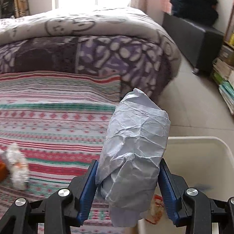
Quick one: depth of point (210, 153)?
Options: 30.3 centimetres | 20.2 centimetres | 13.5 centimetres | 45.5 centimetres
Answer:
30.3 centimetres
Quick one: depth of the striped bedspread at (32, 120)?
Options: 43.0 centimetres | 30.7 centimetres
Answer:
30.7 centimetres
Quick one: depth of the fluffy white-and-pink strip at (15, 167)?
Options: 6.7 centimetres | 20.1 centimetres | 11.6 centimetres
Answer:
20.1 centimetres
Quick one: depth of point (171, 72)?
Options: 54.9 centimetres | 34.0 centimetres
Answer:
54.9 centimetres
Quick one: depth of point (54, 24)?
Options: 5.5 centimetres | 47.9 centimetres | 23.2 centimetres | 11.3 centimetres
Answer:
47.9 centimetres
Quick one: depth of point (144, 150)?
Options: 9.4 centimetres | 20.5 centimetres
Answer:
9.4 centimetres
